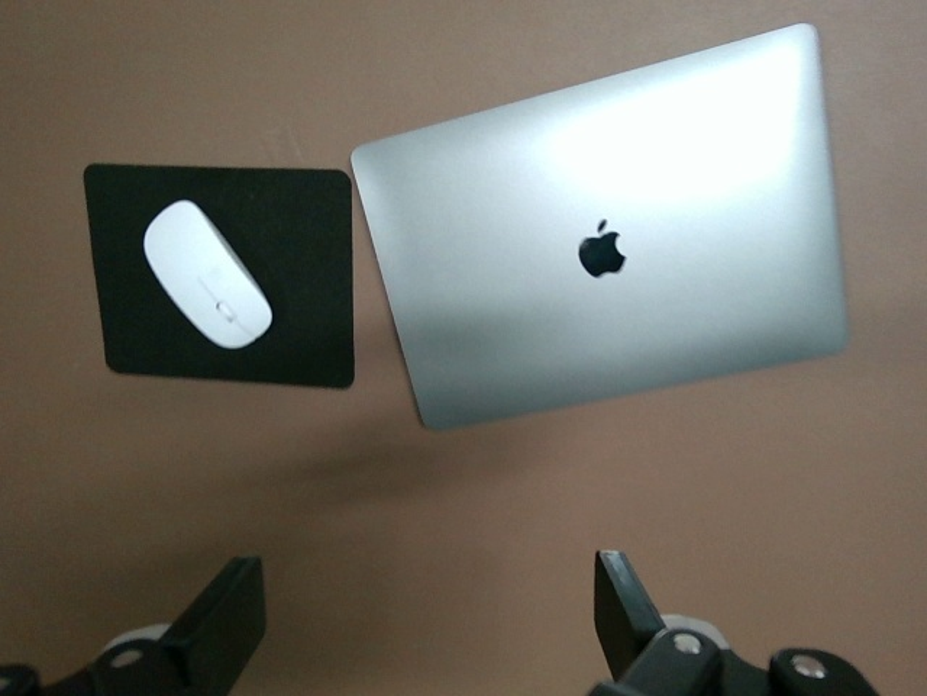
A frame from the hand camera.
Operator: Edge to edge, how wide is the laptop?
A. 8 centimeters
B. 13 centimeters
C. 21 centimeters
D. 35 centimeters
Robot: C
Operator: Along its longest axis, how long is the laptop?
A. 47 centimeters
B. 13 centimeters
C. 31 centimeters
D. 20 centimeters
Robot: C
